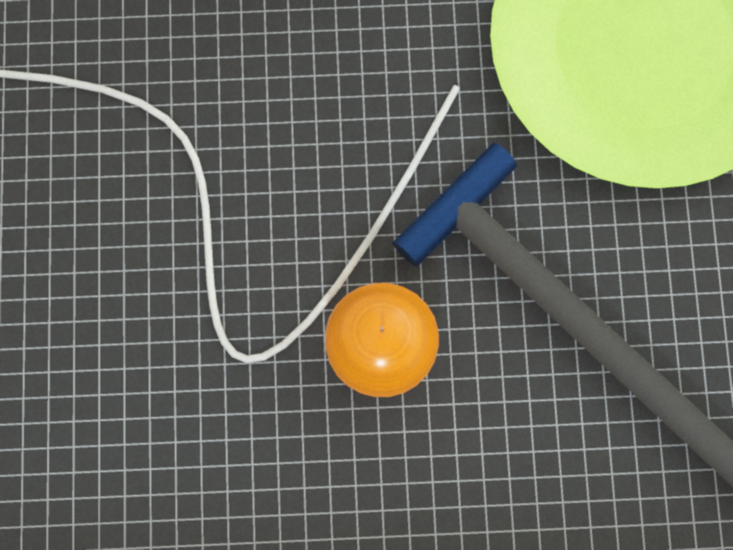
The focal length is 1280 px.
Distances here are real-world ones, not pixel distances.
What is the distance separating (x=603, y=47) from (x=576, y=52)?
0.022 m

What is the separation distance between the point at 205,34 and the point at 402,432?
0.353 meters

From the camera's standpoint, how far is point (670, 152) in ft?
3.250

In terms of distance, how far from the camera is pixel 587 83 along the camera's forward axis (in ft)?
3.316

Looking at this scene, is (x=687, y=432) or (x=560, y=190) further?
(x=560, y=190)

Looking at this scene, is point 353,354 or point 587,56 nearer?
point 353,354

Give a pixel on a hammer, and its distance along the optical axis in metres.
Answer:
(557,300), 0.952 metres

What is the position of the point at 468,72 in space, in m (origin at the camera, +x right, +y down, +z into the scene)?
(0.081, -0.160, 1.018)

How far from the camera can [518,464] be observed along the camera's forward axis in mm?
951

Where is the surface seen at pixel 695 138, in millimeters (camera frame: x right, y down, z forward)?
(255, -106, 995)

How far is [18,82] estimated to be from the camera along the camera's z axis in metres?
1.018

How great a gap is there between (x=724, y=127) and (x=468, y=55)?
0.207m

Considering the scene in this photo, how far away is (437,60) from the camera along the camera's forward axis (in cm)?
102.0

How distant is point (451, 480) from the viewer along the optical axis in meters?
0.948

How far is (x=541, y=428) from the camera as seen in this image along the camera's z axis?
956 millimetres

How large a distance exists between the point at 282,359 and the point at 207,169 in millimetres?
162

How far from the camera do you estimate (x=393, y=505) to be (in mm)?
945

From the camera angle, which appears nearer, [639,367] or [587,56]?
[639,367]
